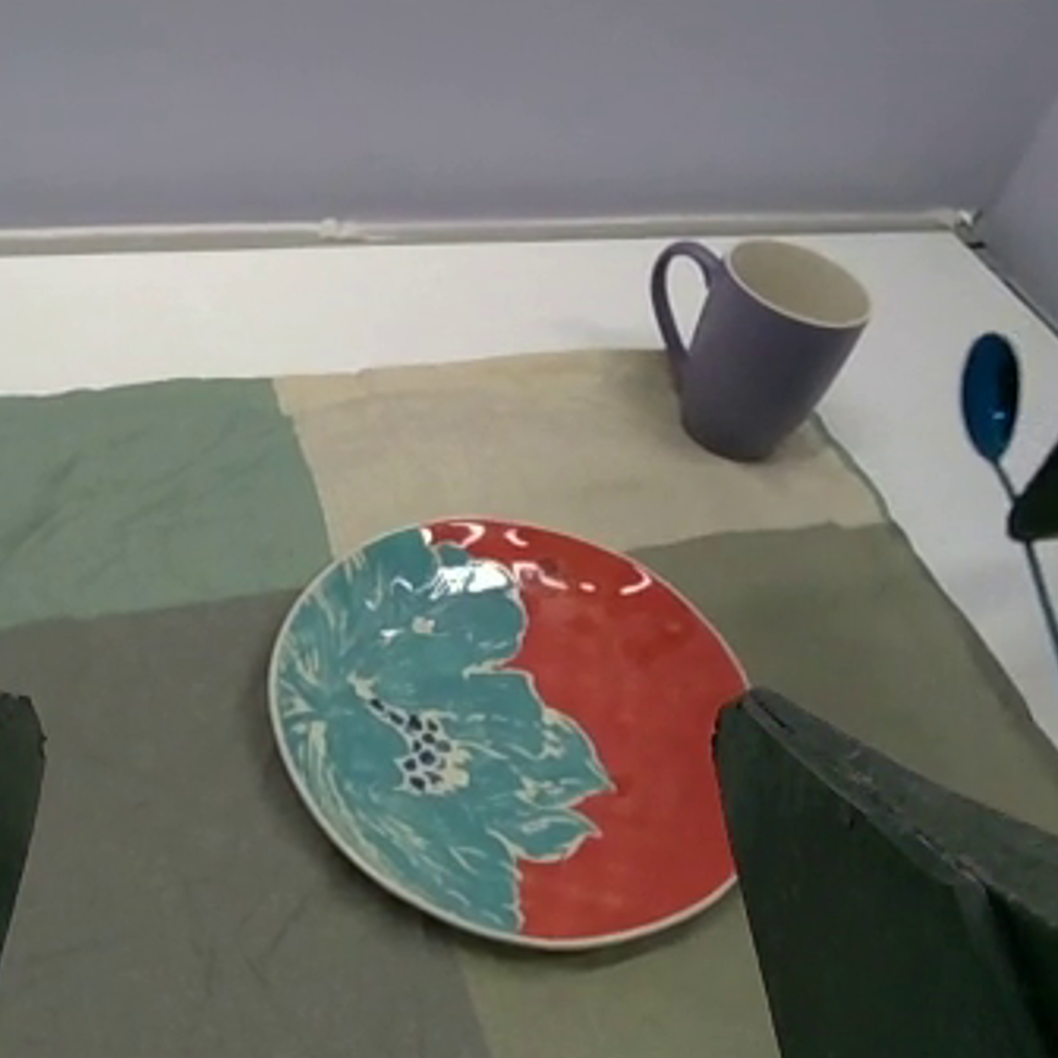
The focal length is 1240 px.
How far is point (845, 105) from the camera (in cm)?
85.4
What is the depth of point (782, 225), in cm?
89.5
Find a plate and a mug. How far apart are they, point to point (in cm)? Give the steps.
Plate: at (508, 725), depth: about 52.6 cm
Mug: at (773, 344), depth: about 62.5 cm
Gap across the image: about 23.0 cm
Depth gap = 62.5 - 52.6 = 9.9 cm
Straight-line distance = sqrt(gap across the image^2 + depth gap^2) = sqrt(23.0^2 + 9.9^2) = 25.0 cm
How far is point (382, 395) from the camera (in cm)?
65.7
